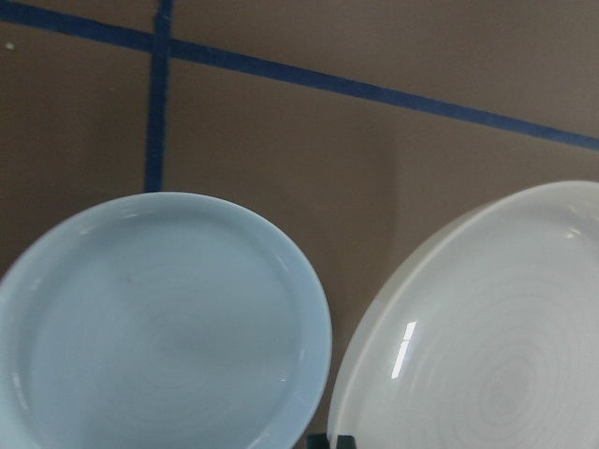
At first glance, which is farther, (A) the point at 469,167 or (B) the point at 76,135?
(A) the point at 469,167

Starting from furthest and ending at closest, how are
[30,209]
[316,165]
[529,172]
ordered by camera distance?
[529,172] → [316,165] → [30,209]

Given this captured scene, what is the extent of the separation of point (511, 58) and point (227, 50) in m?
0.21

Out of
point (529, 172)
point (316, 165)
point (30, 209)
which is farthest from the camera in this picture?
point (529, 172)

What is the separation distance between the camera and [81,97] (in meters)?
0.23

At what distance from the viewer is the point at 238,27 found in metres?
0.25

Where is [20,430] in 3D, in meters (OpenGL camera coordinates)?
(-0.140, -0.100, -0.220)

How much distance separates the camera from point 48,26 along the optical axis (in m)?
0.22

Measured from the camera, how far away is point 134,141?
23.9cm

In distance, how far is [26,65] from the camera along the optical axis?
21.7 cm

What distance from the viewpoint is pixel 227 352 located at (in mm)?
260

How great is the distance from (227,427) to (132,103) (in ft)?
0.64

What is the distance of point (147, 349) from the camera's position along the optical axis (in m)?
0.24

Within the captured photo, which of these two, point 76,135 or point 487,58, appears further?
point 487,58

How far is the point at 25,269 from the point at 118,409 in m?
0.09

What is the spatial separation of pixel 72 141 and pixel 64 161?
0.01m

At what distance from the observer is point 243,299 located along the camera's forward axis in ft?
0.85

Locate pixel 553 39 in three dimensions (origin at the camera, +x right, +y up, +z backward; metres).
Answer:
(0.194, 0.147, -0.334)

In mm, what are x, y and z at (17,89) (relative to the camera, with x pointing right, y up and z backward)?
(-139, 71, -217)

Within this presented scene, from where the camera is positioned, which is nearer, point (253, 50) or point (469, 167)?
point (253, 50)

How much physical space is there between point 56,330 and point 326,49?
8.67 inches

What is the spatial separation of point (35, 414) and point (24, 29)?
19.3cm

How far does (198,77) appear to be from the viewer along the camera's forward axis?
246 millimetres
